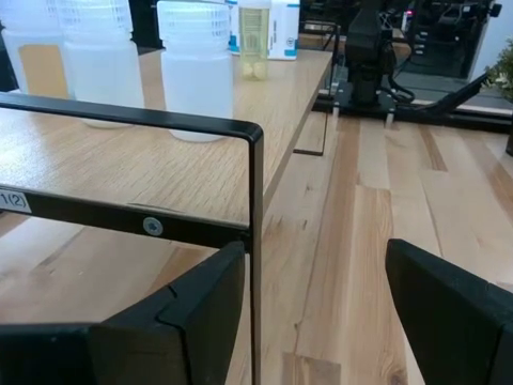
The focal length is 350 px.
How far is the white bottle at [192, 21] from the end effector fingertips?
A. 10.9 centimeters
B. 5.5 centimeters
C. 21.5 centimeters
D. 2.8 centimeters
A
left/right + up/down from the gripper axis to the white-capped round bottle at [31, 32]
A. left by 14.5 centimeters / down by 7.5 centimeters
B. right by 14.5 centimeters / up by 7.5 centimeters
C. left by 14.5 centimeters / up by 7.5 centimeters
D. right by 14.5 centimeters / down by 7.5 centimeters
C
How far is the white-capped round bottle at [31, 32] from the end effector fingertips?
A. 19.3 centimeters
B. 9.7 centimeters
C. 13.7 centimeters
A
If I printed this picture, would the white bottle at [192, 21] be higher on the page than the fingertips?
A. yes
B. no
A
